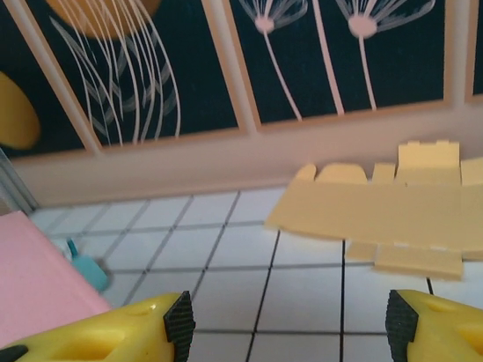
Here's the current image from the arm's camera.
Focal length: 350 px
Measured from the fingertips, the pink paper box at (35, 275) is 13.4 centimetres away.
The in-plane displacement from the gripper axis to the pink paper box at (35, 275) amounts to 11.6 centimetres left and 3.8 centimetres down.
